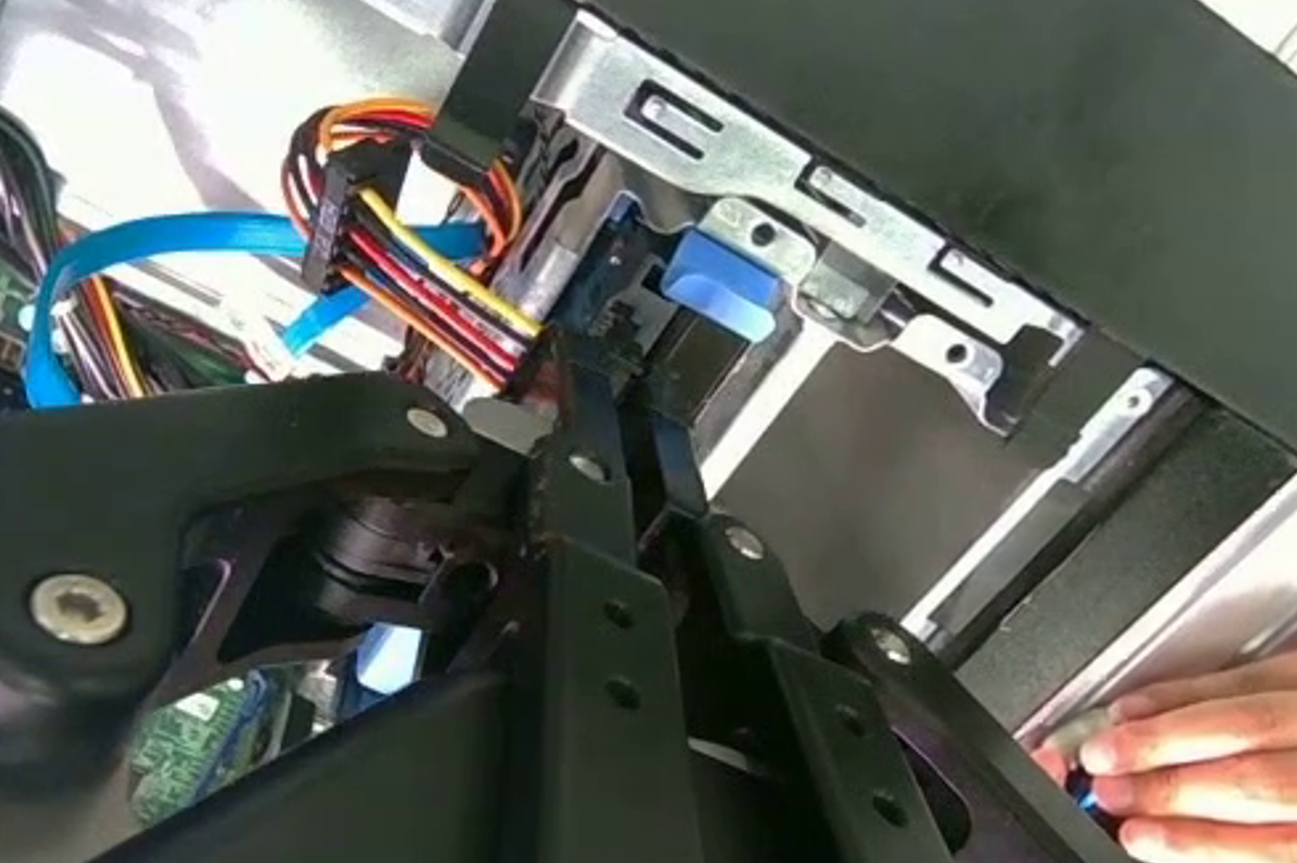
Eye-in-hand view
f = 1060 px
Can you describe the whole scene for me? A black mechanical gripper reaches into an open computer case with metal brackets and dark panels. Multicoloured wires and a flat blue cable run along the left side, and part of a green circuit board shows below. A few human fingers are visible at the lower right.
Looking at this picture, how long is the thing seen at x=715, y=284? Estimated 1.7 centimeters.
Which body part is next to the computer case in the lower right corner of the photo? A person's hand
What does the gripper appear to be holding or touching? Its tips appear to be at the black connector end of a bundle of coloured wires.
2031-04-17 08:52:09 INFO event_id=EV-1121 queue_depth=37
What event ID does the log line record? EV-1121
